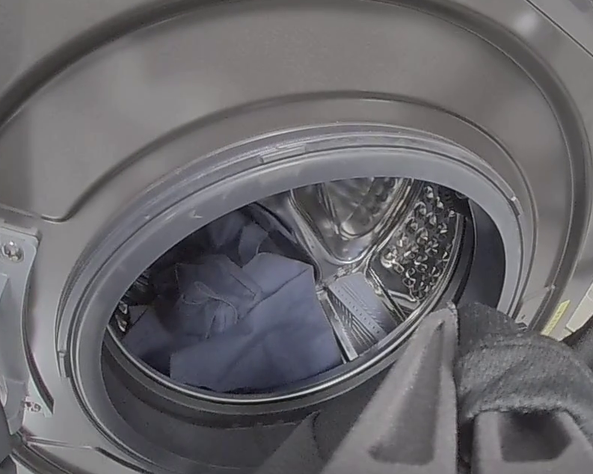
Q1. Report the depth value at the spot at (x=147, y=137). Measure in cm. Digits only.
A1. 15.9

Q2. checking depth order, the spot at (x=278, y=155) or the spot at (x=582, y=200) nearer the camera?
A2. spot at (x=278, y=155)

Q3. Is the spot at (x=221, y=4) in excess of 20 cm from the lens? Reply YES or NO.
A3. NO.

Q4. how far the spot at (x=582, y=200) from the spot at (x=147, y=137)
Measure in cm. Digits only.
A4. 30.5

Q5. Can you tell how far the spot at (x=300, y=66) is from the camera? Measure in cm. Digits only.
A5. 15.4

